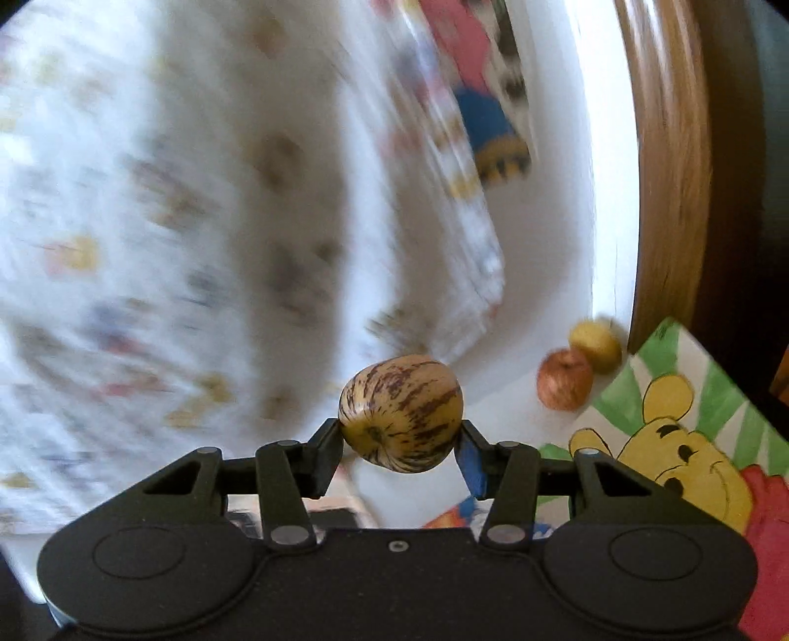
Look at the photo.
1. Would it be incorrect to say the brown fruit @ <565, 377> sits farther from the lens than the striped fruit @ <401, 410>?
no
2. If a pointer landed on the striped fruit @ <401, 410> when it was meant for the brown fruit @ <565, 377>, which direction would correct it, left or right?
right
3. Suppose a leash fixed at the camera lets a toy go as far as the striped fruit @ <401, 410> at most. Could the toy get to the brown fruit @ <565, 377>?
no
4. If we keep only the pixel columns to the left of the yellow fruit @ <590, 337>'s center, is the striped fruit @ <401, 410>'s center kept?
yes
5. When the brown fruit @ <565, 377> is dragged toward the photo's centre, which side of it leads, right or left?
left
